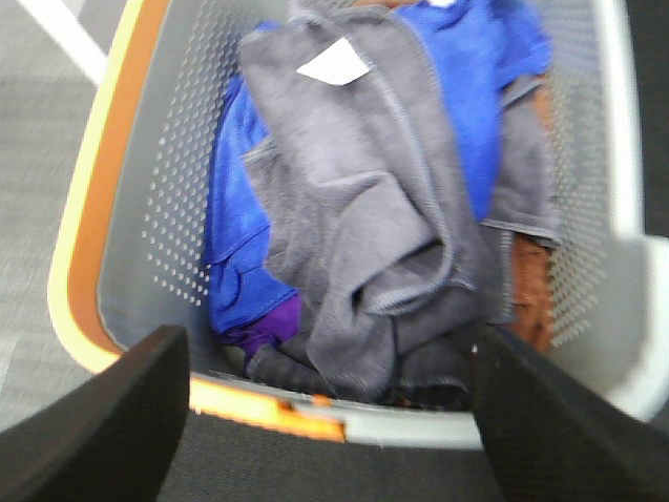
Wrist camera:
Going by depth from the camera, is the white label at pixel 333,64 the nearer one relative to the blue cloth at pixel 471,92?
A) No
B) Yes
B
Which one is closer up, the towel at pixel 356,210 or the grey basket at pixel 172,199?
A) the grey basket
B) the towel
B
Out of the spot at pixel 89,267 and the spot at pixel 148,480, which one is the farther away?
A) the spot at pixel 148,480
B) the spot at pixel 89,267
B
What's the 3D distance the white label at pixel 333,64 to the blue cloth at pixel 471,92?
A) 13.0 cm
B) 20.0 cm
A
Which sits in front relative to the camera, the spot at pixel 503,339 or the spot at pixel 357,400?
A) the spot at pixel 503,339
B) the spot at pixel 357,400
A
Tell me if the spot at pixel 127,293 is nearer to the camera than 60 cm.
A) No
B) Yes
B
